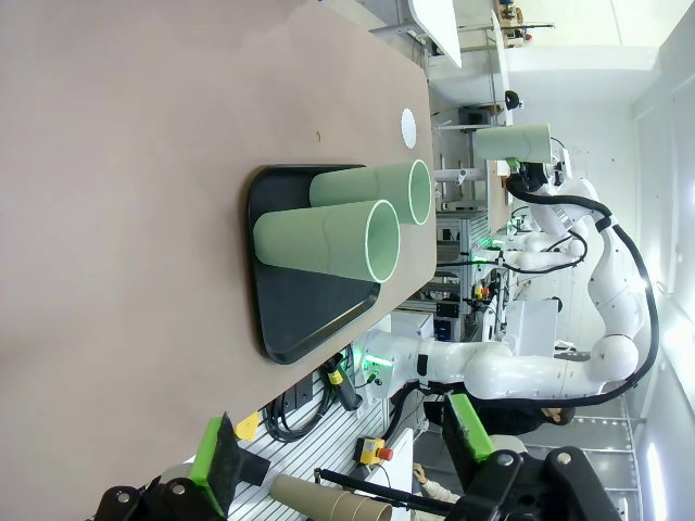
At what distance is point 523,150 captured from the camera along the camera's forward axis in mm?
731

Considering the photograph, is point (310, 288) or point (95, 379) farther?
point (310, 288)

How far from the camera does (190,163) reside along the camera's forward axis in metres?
0.37

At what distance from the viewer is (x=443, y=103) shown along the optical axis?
4149mm

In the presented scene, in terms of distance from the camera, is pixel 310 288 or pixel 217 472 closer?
pixel 217 472

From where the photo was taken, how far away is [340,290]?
64.1 cm

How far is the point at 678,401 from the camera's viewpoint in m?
2.71

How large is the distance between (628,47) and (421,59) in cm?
214.5

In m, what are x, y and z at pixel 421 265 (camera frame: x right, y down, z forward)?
(0.187, -0.003, 1.000)

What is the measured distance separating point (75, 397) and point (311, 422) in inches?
25.54

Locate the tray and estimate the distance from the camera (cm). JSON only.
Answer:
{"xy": [285, 315], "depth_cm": 52.1}

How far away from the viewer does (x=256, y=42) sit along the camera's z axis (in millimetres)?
432

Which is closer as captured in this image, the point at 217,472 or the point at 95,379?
the point at 217,472

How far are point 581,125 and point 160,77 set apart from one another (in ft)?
17.09

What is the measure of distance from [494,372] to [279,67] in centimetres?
76.9

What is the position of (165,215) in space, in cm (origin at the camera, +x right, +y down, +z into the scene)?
(-17.7, -4.9, 35.1)

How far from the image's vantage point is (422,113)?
96.9cm

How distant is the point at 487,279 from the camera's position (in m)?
2.77
